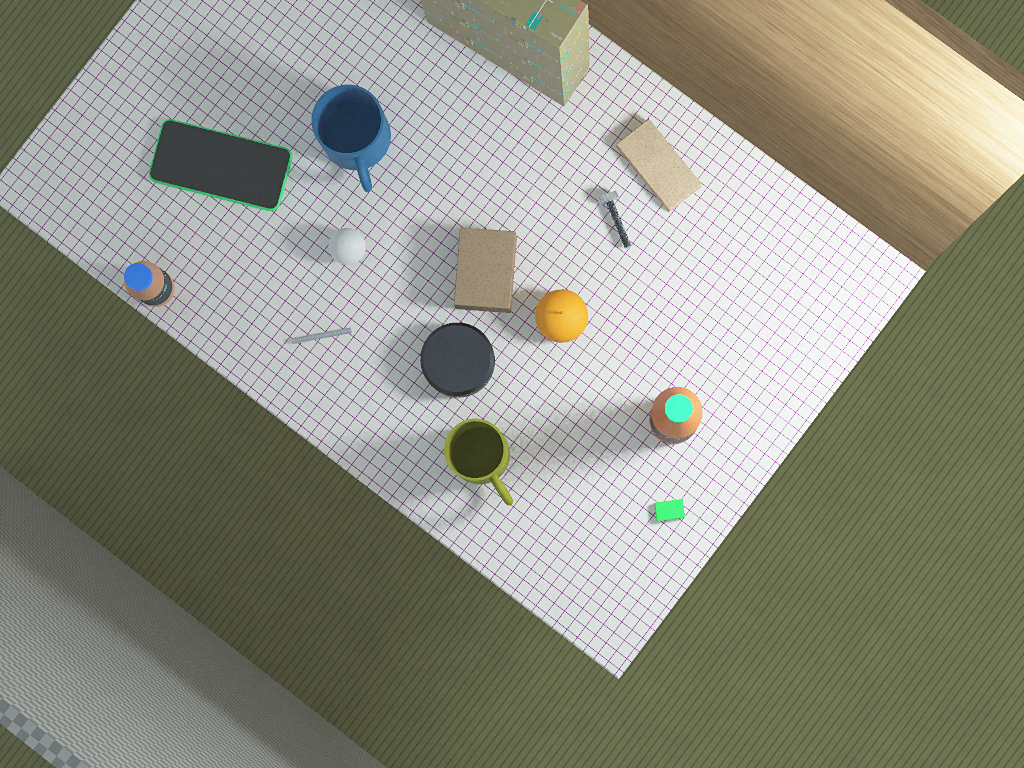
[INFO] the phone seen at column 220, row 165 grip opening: 0.08 m
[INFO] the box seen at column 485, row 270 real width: 0.06 m
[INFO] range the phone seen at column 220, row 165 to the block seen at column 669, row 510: 0.66 m
